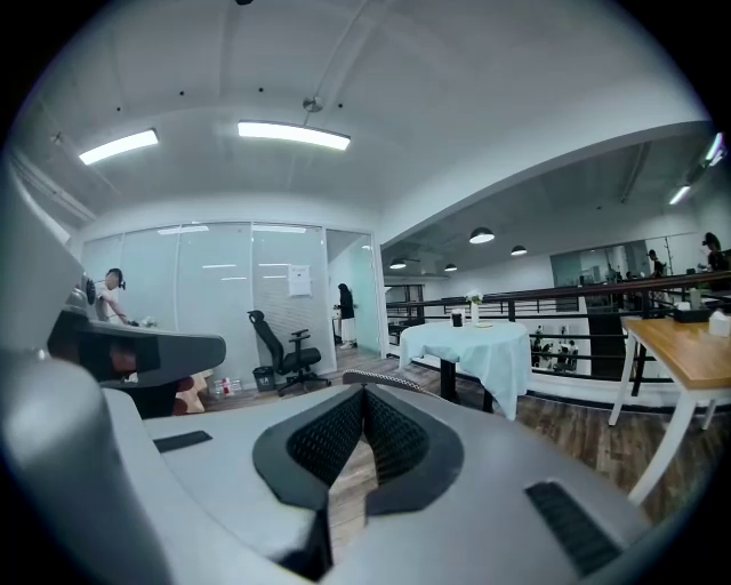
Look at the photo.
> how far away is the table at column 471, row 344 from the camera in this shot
34.0 in
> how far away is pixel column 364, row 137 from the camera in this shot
80.0 in
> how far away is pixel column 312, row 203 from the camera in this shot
100.9 in
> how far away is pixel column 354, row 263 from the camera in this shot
144.5 in
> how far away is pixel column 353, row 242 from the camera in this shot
132.2 in
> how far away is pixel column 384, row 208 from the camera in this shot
119.4 in
